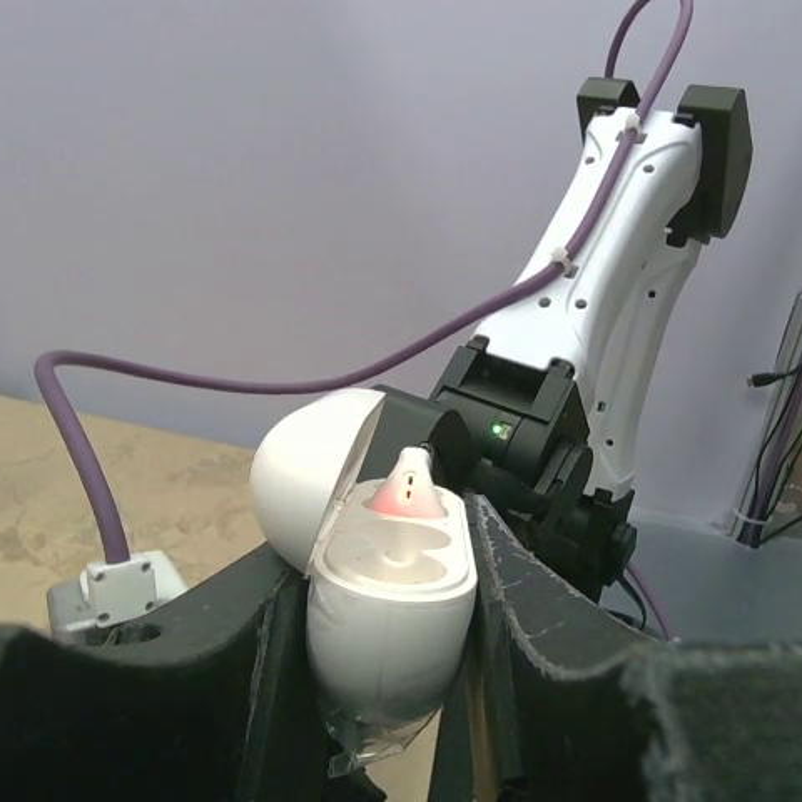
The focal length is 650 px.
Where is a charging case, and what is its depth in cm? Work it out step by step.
Pixel: (391, 575)
Edges: (320, 400), (433, 709)
Span in the image = sqrt((433 - 320)**2 + (709 - 400)**2) = 329 px
True span ~ 5.0 cm
Distance from the camera = focal length * true span / span in the image = 650 * 5.0 / 329 = 9.9 cm
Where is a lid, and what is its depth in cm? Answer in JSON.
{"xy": [311, 458], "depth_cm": 9.4}
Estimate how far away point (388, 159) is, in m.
0.74
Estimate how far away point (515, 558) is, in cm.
10.3
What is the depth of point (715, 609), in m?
0.64
